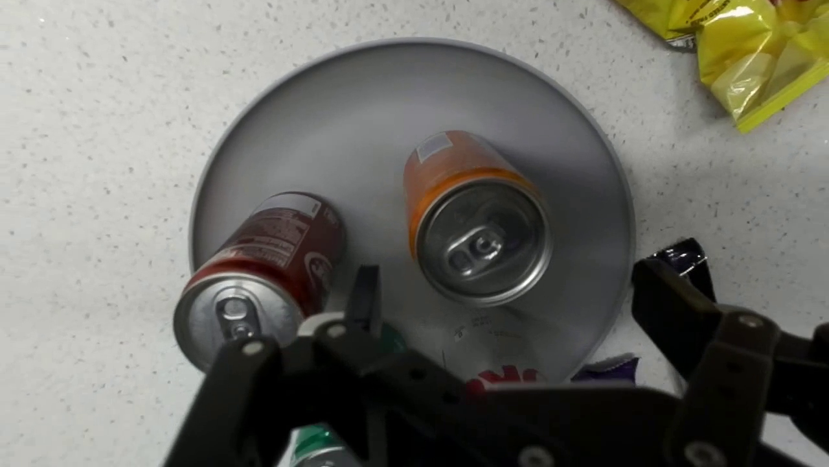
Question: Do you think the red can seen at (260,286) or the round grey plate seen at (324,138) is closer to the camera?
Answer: the red can

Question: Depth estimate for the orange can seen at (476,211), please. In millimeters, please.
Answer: approx. 176 mm

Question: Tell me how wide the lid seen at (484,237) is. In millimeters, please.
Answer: approx. 51 mm

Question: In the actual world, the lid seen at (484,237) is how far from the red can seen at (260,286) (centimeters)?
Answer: approx. 8.8 cm

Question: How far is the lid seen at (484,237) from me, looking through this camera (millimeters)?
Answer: approx. 180 mm

